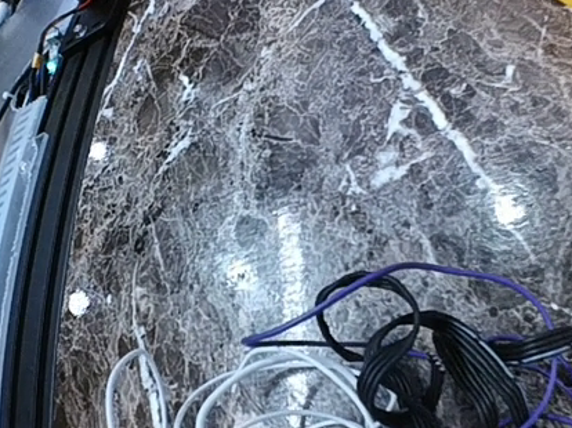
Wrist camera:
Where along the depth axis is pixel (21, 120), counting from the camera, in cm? That's 38.2cm.
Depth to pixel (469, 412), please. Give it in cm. The depth is 13.8cm.
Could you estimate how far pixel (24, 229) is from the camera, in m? Roughly 0.304m from the viewpoint.
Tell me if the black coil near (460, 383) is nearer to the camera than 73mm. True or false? false
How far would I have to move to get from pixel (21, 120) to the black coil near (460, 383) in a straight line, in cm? Around 41.2cm, point to point.
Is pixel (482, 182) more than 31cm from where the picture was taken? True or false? false
